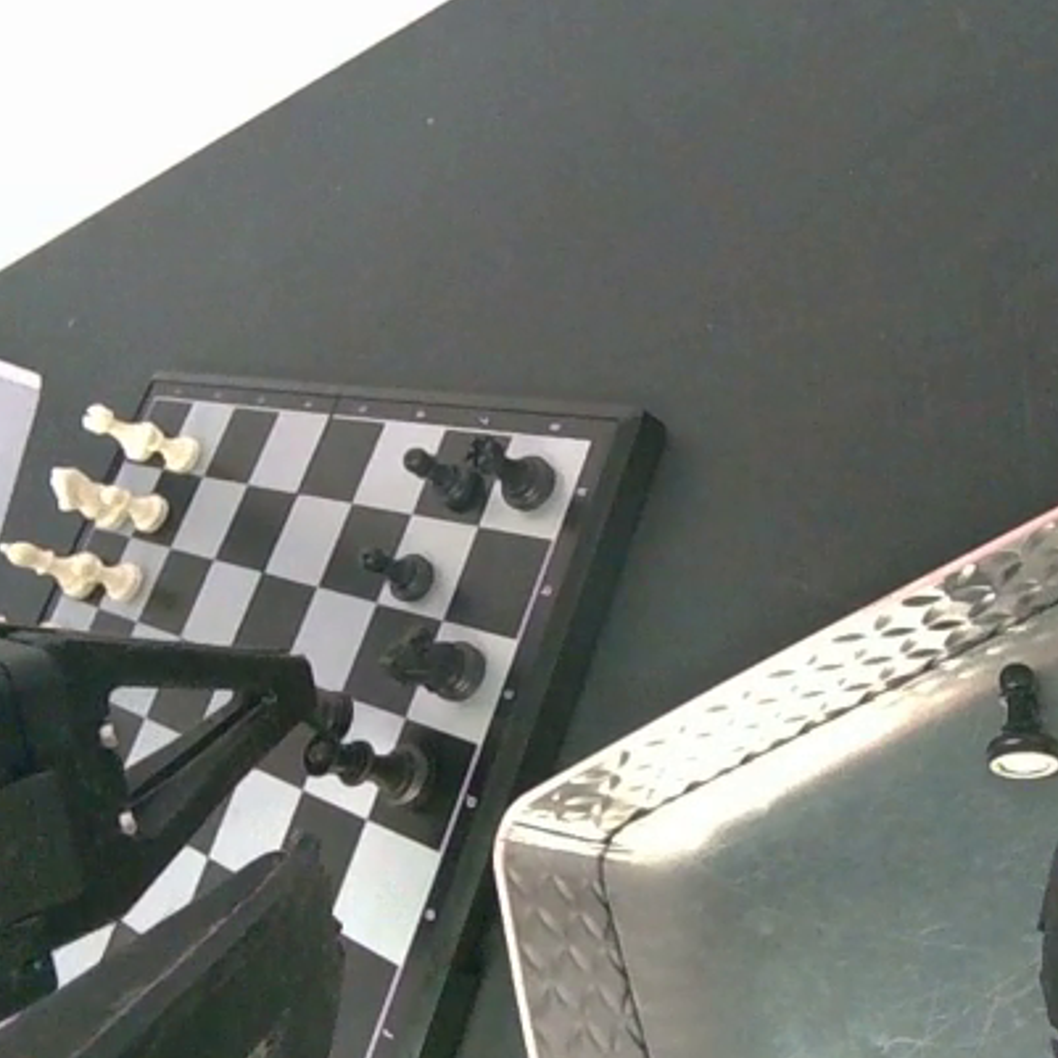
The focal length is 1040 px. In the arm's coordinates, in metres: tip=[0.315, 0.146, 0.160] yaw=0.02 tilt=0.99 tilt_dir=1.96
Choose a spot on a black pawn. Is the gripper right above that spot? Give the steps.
Black pawn: pixel (463, 484)
Spot straight below the gripper: (1033, 977)
Offset right in the picture ≈ -0.153 m
Offset up in the picture ≈ 0.148 m
Picture right, in the arm's axes = (cos(yaw), sin(yaw)) = (cos(0.02), sin(0.02)) = (1.000, 0.020)
Picture up, in the arm's axes = (-sin(yaw), cos(yaw)) = (-0.020, 1.000)
Move = offset right · picture right + offset up · picture up = -0.153 · (1.000, 0.020) + 0.148 · (-0.020, 1.000) = (-0.156, 0.145) m
New position = tip + move = (0.315, 0.146) + (-0.156, 0.145) = (0.159, 0.291) m
Distance to move = √((-0.156)² + 0.145²) = 0.213 m
Lined up (within 0.02 m)? 0.213 ≥ 0.02, so no
